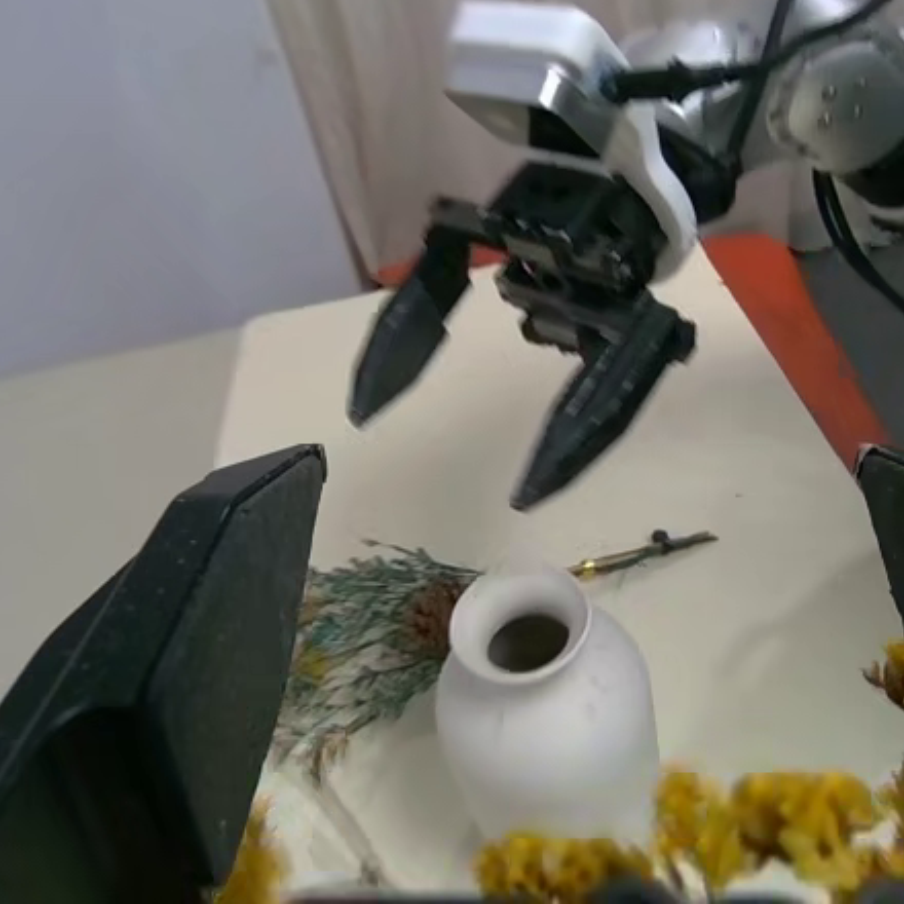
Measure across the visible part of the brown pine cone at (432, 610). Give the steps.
Actual span ~ 3.6 cm
Endpoints: (423, 652), (440, 580)
Span in pixels = sqrt((440 - 423)**2 + (652 - 580)**2) = 74 px
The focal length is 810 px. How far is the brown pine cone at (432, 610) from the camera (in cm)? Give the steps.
Distance from the camera = focal length * actual span / span in pixels = 810 * 3.6 / 74 = 39.4 cm
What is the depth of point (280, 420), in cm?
59.9
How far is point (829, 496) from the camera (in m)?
0.445
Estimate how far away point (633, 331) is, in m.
0.254
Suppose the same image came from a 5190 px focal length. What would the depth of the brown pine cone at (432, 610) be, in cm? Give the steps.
Distance from the camera = focal length * actual span / span in pixels = 5190 * 3.6 / 74 = 252.5 cm
